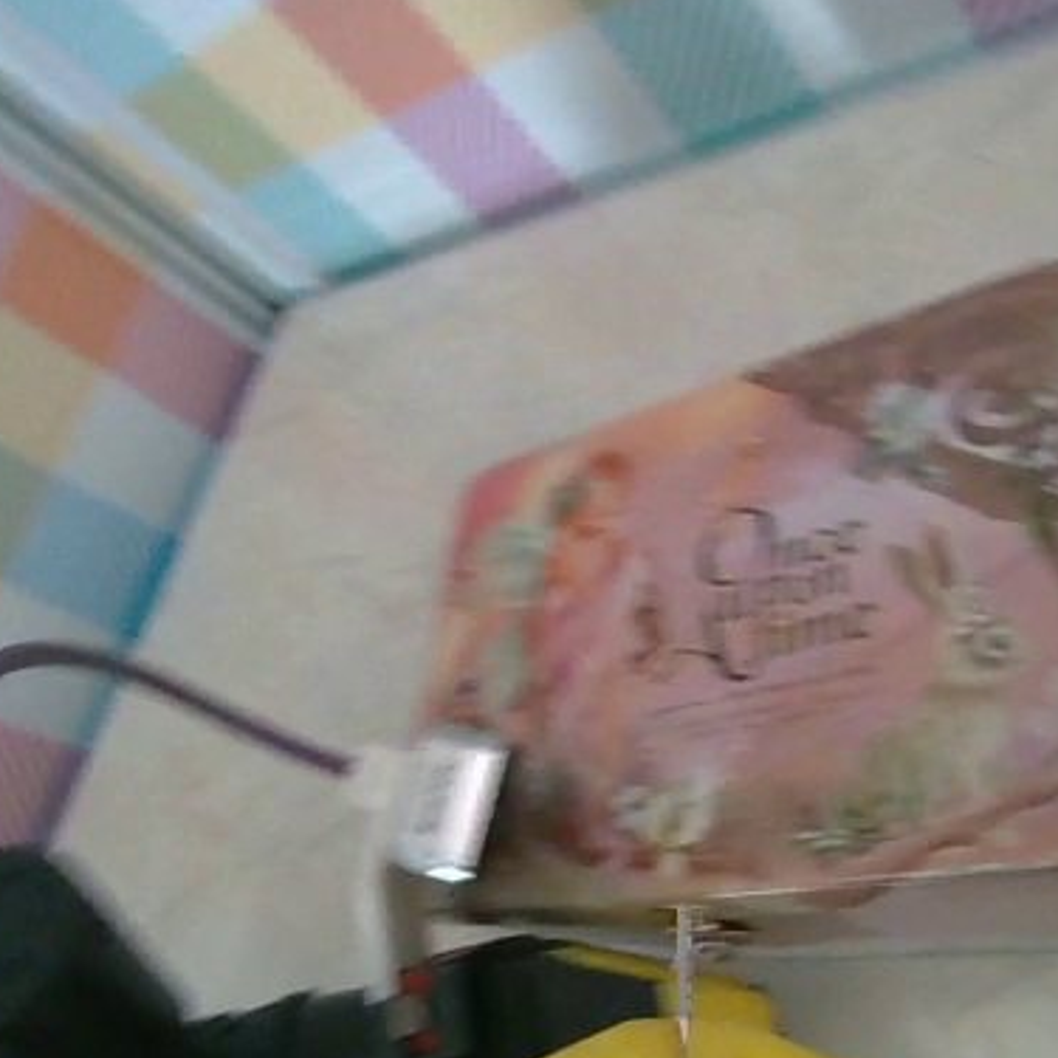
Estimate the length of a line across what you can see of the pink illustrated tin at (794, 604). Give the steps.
Real size ≈ 18.4 cm
Edges: (773, 361), (825, 948)
Size in pixels = √((825 - 773)² + (948 - 361)²) = 589 px
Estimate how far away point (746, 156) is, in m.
0.57
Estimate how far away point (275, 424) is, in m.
0.77
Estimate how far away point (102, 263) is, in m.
0.81
